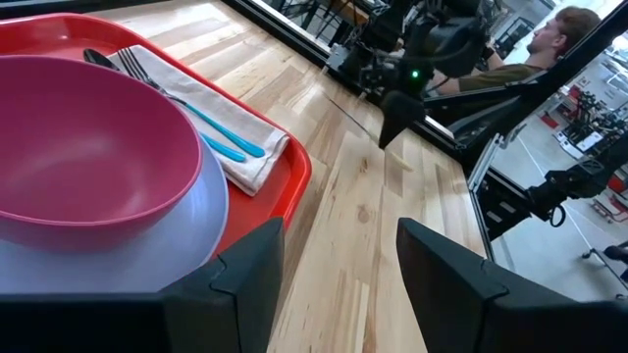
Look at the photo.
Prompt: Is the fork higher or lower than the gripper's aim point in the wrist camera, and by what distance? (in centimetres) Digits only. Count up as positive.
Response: 5.1

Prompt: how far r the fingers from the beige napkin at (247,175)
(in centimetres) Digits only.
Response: 26.1

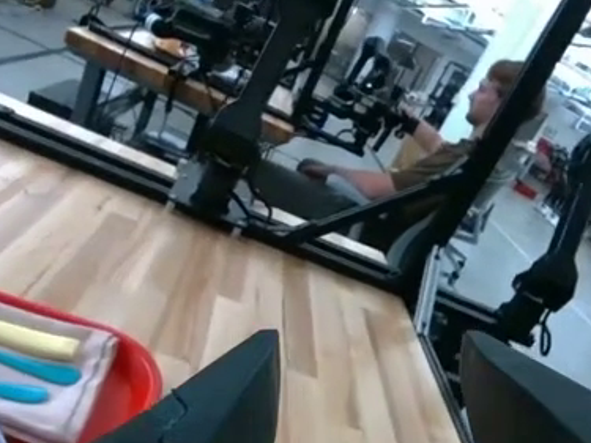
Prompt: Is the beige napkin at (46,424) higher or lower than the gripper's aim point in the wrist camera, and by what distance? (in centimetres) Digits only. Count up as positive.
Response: -16.7

